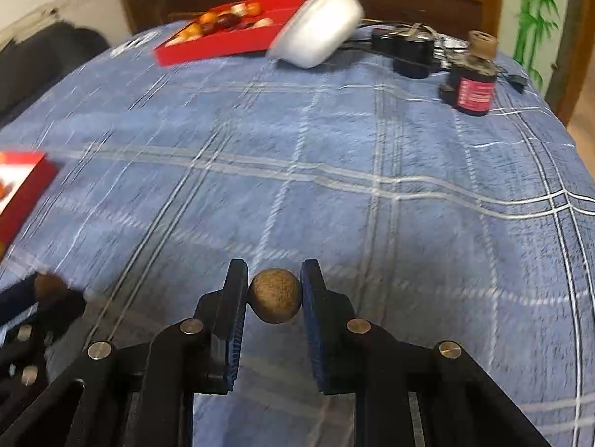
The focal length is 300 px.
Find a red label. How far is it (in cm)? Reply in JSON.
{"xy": [474, 97], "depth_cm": 25.8}
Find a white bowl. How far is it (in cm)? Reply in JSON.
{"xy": [331, 14], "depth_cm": 28.6}
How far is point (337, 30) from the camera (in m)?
0.298
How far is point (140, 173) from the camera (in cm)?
26.6
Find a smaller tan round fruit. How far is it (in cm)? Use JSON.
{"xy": [274, 290], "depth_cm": 10.4}
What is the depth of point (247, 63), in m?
0.405
